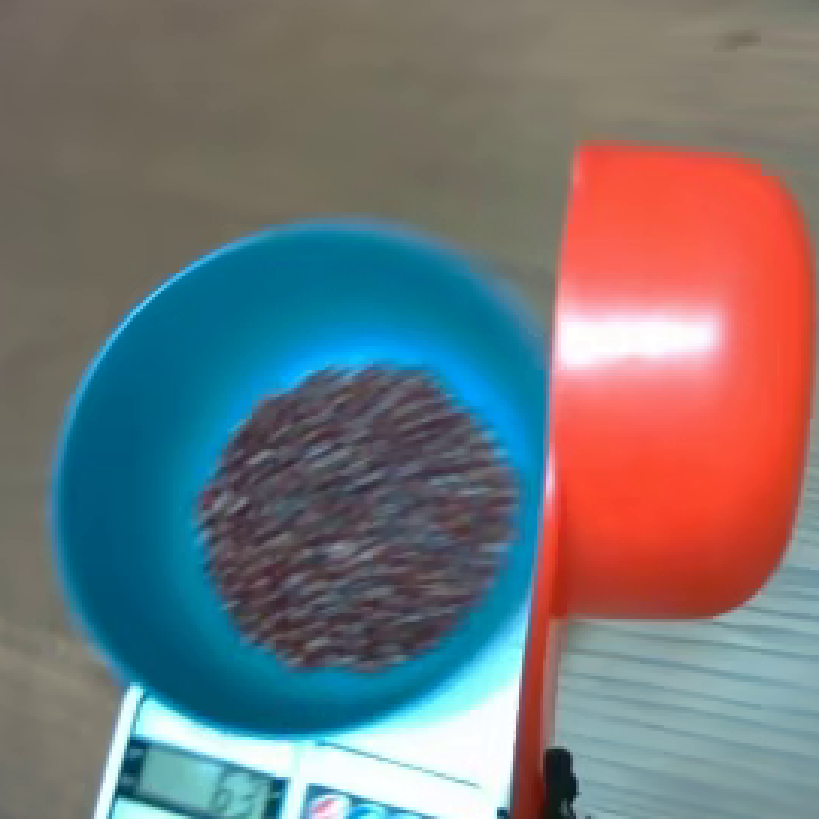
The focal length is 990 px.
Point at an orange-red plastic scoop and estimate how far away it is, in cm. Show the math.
Position in the image: (684, 310)
Opposite edges: (548, 485), (796, 507)
Size in pixels = sqrt((796 - 548)^2 + (507 - 485)^2) = 249 px
Actual size ≈ 2.9 cm
Distance = focal length * actual size / size in pixels = 990 * 2.9 / 249 = 11.5 cm
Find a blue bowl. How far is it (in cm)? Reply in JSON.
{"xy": [329, 295], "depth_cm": 35.2}
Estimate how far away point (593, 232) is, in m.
0.108
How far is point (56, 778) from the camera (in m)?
0.397
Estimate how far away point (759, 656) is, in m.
0.381
